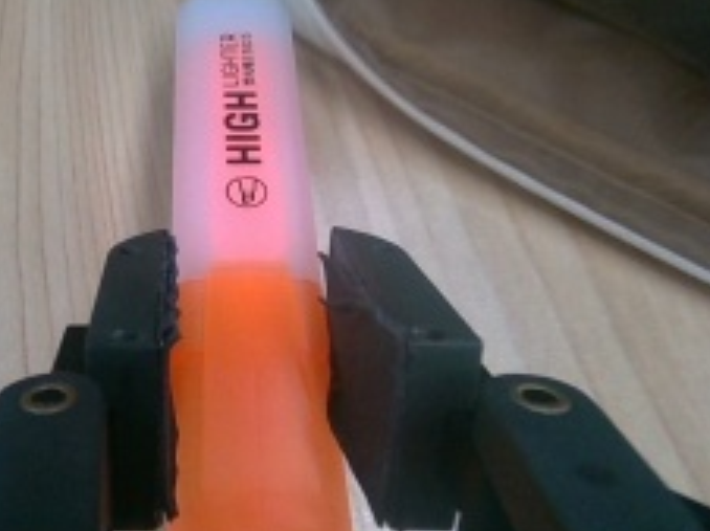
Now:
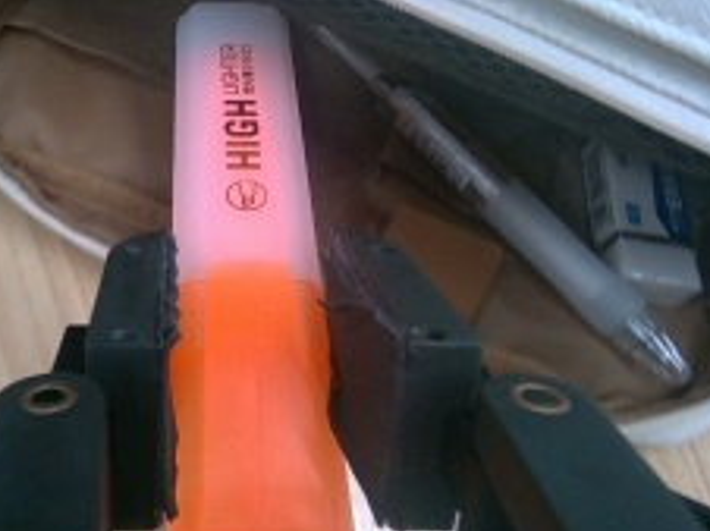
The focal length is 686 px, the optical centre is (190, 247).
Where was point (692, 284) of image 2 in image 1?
out of view
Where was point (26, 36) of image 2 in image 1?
out of view
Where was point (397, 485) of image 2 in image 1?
on the gripper
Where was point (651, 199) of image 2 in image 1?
out of view
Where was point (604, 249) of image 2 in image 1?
out of view
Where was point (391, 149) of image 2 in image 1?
out of view
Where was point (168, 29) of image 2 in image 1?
out of view
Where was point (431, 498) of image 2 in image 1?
on the gripper
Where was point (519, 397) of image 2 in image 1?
on the gripper
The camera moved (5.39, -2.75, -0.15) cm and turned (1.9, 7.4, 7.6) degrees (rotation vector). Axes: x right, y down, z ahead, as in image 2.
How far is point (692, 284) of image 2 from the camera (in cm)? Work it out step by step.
Match in image 1: out of view, so can't triangulate
Depth ≈ 15.2 cm
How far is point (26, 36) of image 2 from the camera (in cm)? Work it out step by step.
Match in image 1: out of view, so can't triangulate
Depth ≈ 18.8 cm
